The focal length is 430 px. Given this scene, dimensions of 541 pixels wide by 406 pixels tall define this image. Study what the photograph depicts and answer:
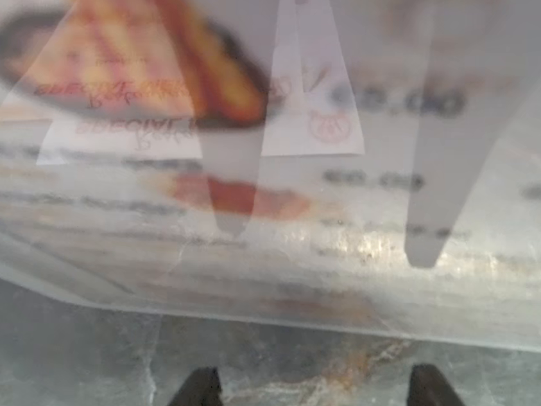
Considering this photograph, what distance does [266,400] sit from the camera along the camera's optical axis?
145mm

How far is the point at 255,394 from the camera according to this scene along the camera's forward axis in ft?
0.48

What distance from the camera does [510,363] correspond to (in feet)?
0.46

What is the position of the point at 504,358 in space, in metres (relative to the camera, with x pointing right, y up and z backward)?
(0.075, -0.046, -0.139)

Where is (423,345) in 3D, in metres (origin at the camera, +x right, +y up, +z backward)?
(0.050, -0.042, -0.142)

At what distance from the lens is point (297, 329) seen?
14.5 cm

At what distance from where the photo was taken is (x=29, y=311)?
0.15 meters

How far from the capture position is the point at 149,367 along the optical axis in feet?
0.49

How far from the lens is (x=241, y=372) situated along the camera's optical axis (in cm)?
14.6

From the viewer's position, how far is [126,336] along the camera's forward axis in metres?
0.15

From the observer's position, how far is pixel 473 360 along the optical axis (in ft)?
0.46

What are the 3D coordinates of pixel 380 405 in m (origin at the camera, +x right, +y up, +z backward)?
(0.035, -0.058, -0.142)
